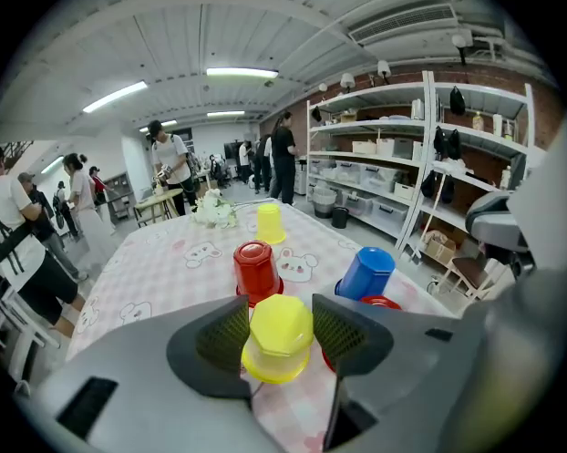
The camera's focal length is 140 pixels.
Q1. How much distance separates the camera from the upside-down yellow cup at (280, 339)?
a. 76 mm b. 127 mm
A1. a

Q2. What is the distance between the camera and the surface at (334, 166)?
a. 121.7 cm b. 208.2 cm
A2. b

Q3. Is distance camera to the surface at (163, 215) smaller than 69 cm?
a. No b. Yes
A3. a

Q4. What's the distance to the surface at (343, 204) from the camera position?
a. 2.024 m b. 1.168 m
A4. a

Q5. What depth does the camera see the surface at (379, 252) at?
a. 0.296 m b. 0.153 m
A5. b

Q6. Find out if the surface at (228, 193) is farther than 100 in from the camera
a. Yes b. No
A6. a

